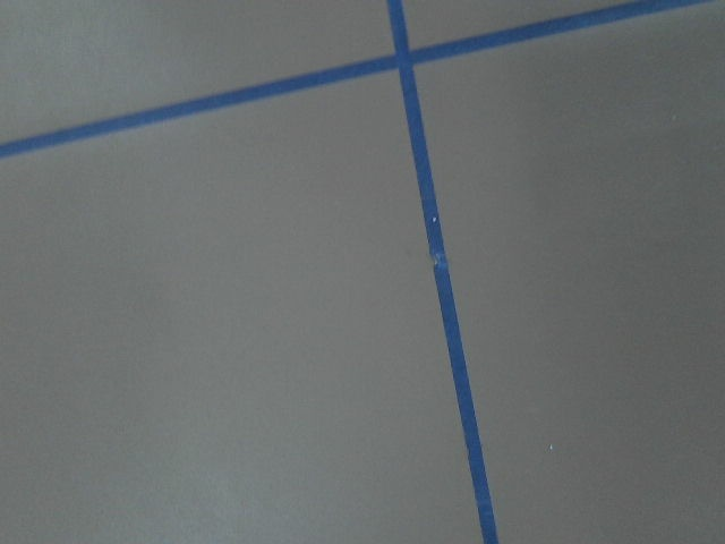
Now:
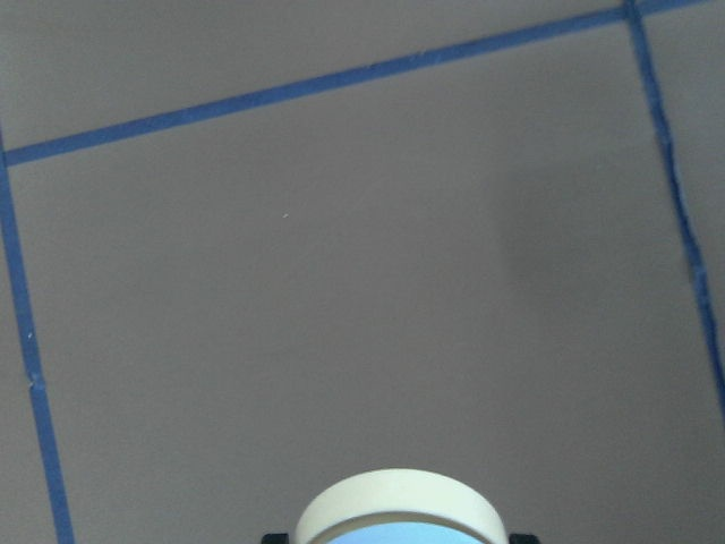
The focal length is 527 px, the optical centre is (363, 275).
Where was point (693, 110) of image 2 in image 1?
out of view
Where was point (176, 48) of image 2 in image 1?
out of view
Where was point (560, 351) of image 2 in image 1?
out of view
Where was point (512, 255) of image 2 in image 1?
out of view
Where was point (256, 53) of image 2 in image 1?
out of view
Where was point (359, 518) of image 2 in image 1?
out of view
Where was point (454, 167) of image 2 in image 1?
out of view
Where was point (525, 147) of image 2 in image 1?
out of view
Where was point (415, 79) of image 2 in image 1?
out of view
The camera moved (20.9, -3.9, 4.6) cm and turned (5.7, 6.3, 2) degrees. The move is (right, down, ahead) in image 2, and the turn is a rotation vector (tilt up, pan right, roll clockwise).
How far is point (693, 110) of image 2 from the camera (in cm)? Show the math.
Match in image 1: out of view, so can't triangulate
Estimated depth ~ 32.1 cm
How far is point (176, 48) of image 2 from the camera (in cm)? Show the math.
Match in image 1: out of view, so can't triangulate
Estimated depth ~ 32.6 cm
